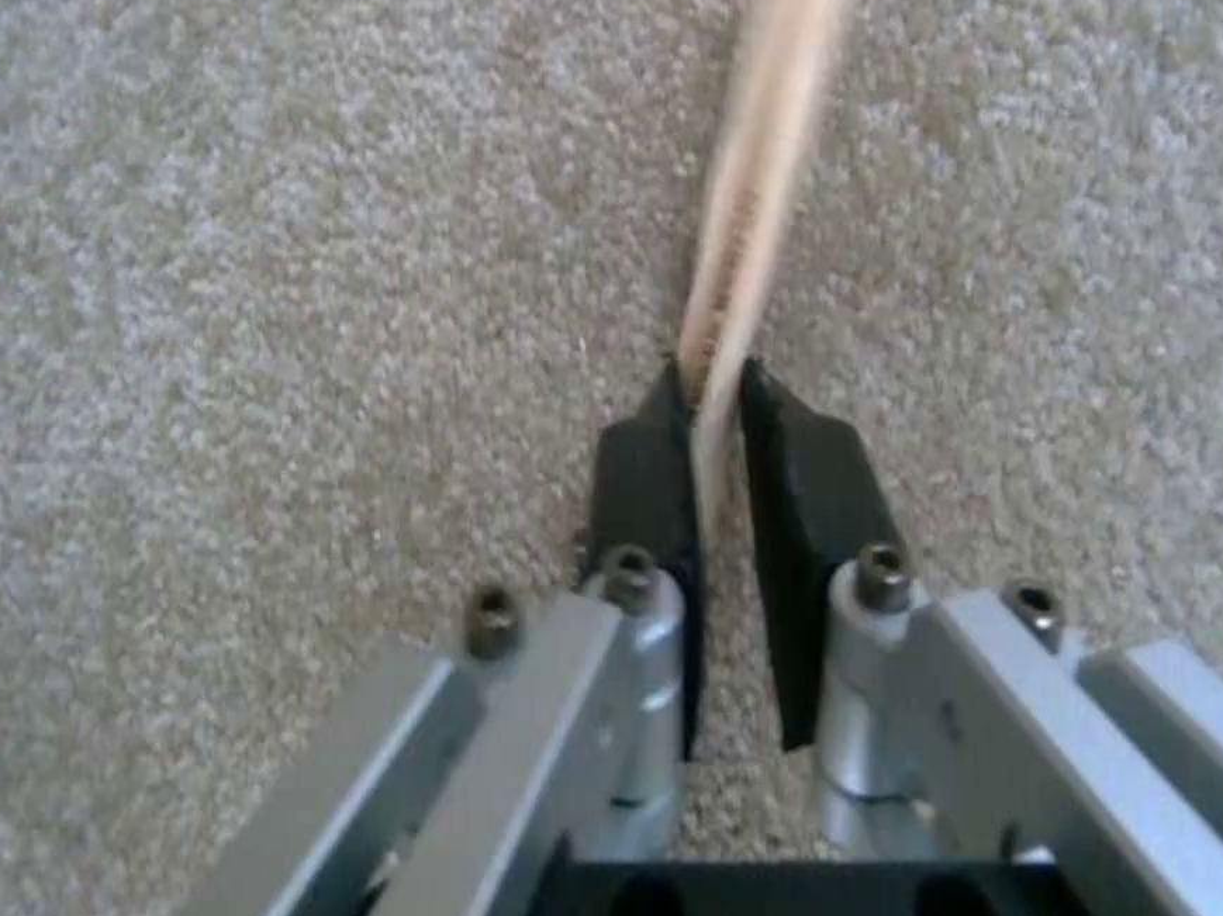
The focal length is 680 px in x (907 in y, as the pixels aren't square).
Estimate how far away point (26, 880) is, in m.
0.13
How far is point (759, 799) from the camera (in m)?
0.12
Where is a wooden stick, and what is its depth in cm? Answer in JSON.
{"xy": [795, 24], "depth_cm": 13.3}
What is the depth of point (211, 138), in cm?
15.4
